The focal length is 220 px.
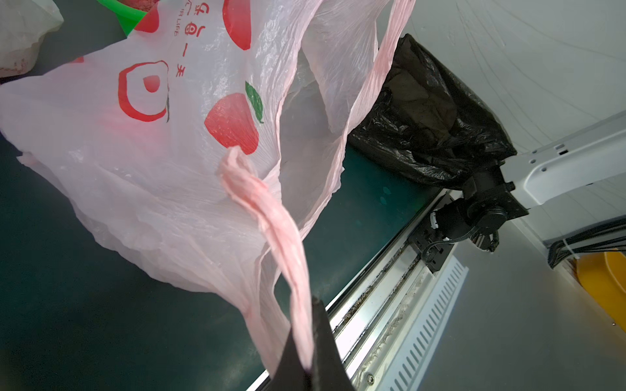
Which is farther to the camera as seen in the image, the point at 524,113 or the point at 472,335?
the point at 524,113

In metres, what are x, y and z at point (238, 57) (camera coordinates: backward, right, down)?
(-0.159, -0.052, -0.090)

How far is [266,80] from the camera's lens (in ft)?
0.496

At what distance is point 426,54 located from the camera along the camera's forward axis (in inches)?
15.17

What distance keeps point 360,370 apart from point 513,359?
0.951ft

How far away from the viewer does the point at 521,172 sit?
0.308 metres

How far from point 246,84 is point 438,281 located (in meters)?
0.407

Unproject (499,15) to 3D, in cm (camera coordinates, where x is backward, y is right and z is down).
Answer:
(-49.5, 42.8, -37.2)

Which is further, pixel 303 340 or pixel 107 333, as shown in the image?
pixel 107 333

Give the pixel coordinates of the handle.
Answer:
(281, 233)

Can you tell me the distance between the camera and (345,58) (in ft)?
0.598

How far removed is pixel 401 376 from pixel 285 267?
0.305 m

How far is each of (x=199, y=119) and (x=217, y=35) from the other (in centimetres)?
6.1

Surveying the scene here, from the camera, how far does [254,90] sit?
0.506 ft

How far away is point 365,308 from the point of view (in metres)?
0.305

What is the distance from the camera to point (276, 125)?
0.149 metres

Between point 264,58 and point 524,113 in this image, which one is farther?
point 524,113

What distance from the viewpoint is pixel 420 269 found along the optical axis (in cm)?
37.5
